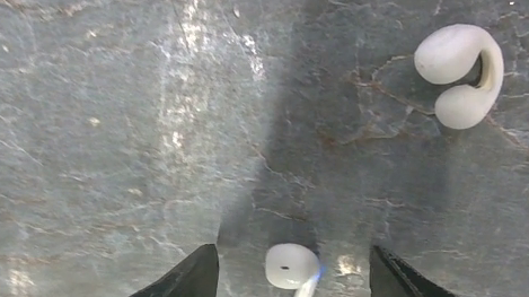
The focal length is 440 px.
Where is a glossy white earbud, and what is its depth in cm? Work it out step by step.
Position in the image: (450, 50)
Edge pixels: (444, 27), (483, 117)
Span in the image = sqrt((483 - 444)^2 + (117 - 27)^2) = 98 px
True span: about 2.7 cm
Depth = focal length * true span / span in the image = 440 * 2.7 / 98 = 12.1 cm
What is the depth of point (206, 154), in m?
0.144
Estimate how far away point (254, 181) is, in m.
0.146
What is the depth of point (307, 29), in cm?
12.6
